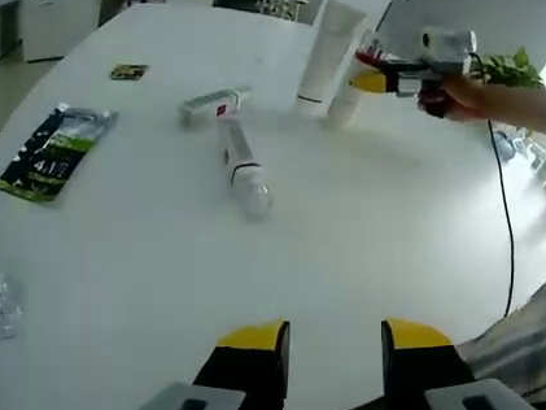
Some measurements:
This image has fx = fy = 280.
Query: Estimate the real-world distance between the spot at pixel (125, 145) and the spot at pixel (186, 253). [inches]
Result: 6.1
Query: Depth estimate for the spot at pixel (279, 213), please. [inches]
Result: 10.6
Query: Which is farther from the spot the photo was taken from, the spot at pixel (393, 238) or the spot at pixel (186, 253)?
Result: spot at pixel (393, 238)
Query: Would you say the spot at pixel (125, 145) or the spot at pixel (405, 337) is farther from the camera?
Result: spot at pixel (125, 145)
